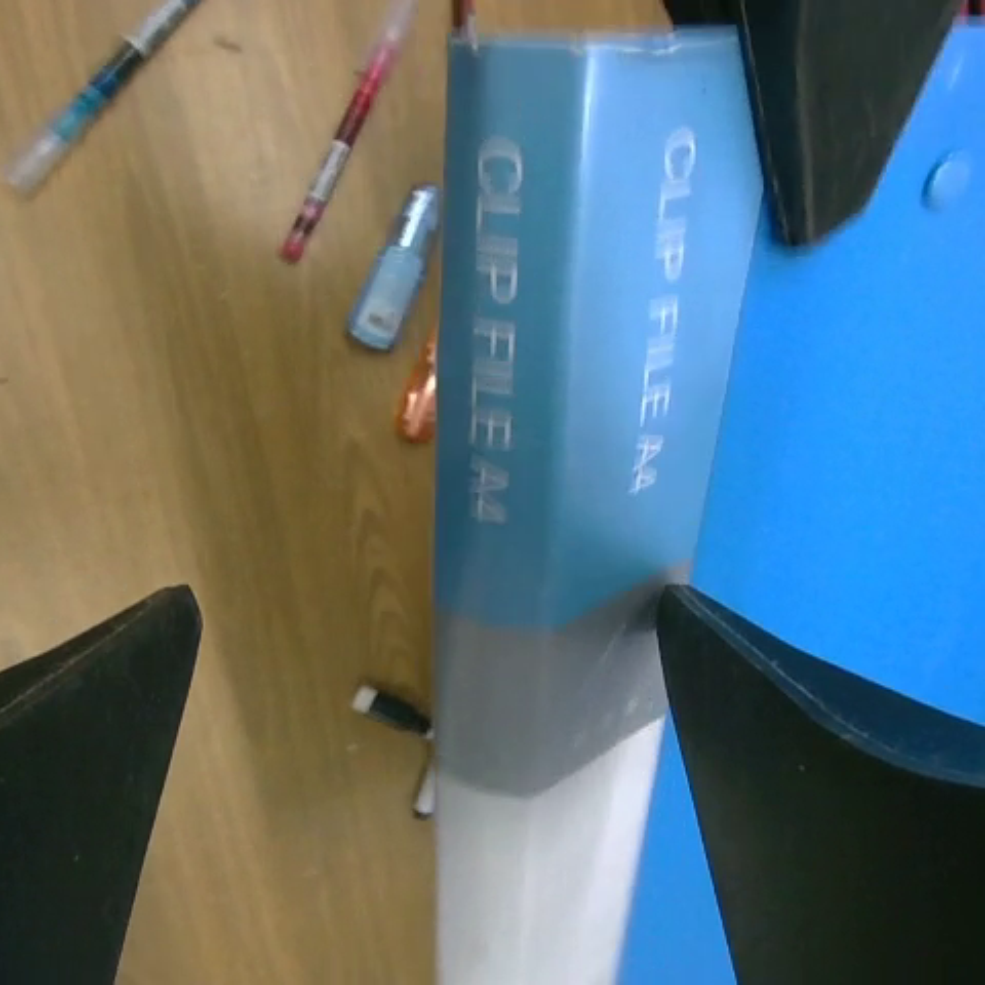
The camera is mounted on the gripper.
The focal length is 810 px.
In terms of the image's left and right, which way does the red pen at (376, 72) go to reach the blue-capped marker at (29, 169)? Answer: Left
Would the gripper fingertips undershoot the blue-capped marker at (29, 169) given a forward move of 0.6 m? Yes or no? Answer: No
